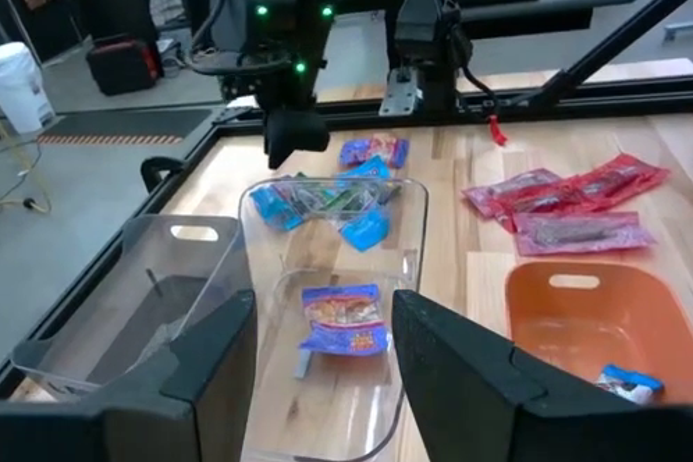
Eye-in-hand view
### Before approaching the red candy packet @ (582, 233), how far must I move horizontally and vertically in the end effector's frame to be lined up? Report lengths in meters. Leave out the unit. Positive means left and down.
(-0.275, 0.095)

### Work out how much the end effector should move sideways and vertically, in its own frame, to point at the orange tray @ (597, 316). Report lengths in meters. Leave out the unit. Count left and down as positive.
(-0.234, 0.128)

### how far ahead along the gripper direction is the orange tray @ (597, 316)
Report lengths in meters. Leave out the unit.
0.210

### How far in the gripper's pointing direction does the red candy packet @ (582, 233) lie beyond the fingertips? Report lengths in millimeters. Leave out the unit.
309

